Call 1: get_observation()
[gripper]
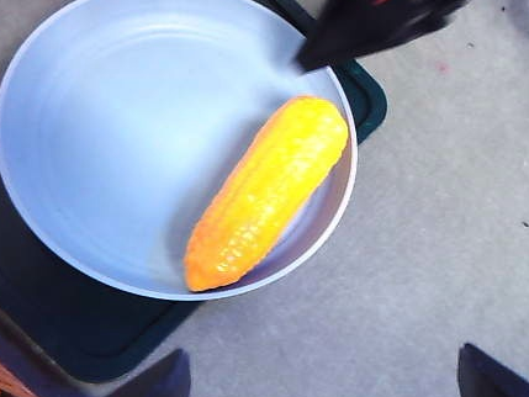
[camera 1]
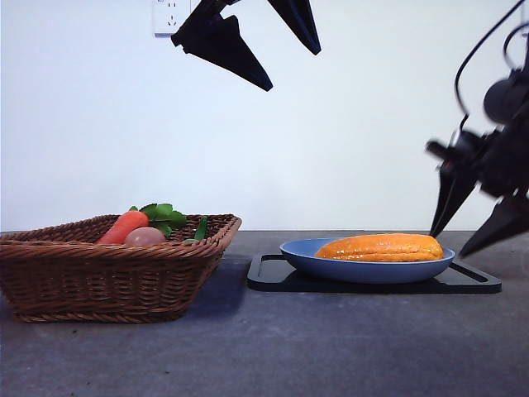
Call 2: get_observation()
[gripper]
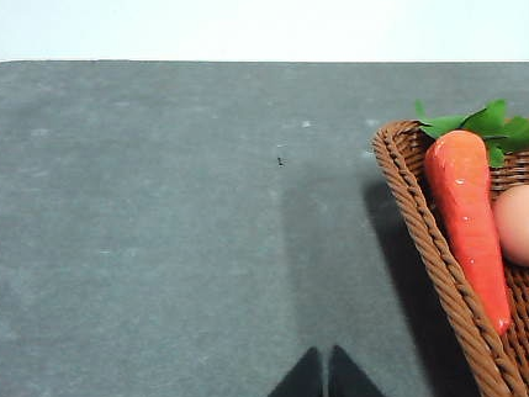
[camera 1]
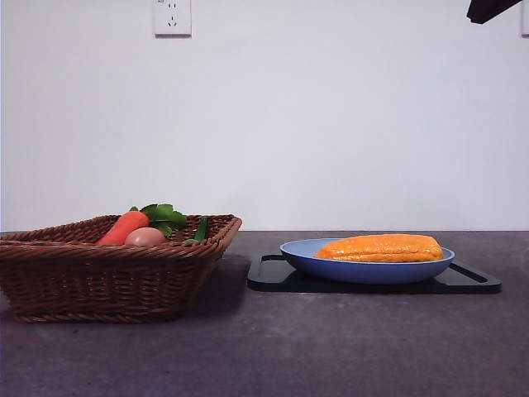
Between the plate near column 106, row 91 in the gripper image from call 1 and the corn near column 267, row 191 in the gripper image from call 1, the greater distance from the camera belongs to the plate.
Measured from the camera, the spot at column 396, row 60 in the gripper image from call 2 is 732 millimetres away.
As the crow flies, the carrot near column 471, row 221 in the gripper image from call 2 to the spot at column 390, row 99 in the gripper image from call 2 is 329 millimetres.
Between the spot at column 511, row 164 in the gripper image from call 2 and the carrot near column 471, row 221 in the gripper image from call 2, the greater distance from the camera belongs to the spot at column 511, row 164 in the gripper image from call 2.
